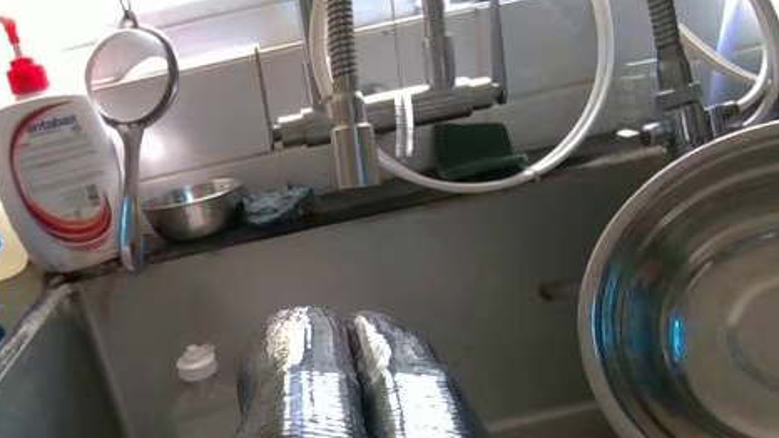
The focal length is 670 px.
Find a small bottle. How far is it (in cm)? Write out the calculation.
Location: (56, 162)
Opposite edges: (34, 61), (76, 269)
Span in pixels = √((76 - 34)² + (269 - 61)²) = 212 px
Real span ≈ 16.0 cm
Depth = focal length × real span / span in pixels = 670 × 16.0 / 212 = 50.6 cm
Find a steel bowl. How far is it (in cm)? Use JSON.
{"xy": [701, 288], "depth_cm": 29.7}
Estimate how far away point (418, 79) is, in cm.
53.8
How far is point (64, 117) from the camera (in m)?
0.50
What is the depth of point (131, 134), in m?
0.53
